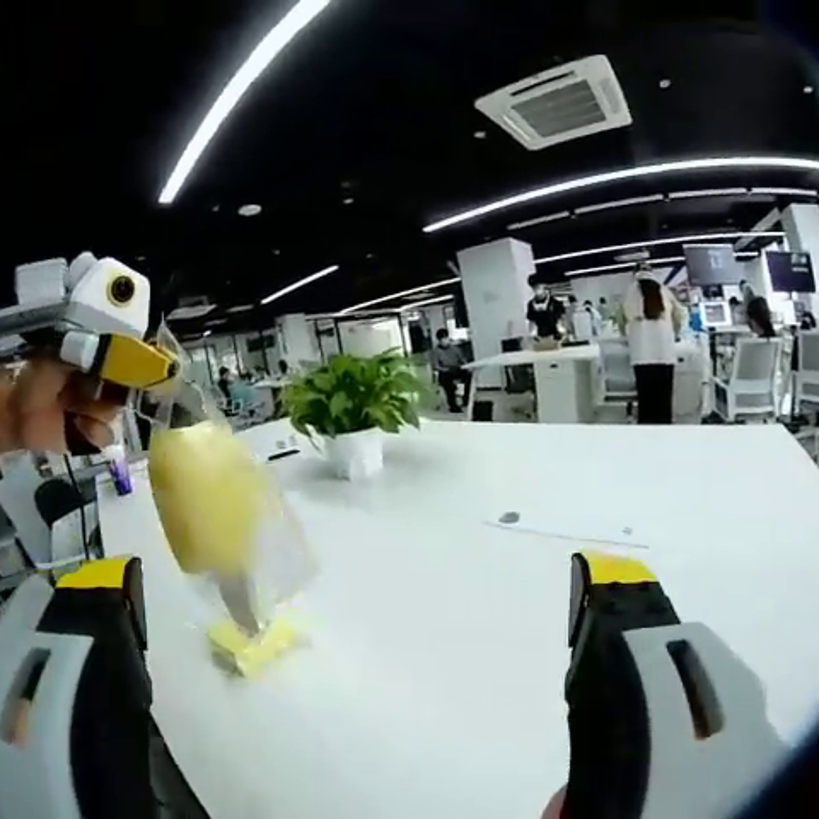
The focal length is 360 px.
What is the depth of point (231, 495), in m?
0.14
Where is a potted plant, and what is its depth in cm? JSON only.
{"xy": [352, 400], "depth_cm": 84.0}
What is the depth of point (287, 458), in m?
1.24
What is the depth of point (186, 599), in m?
0.45
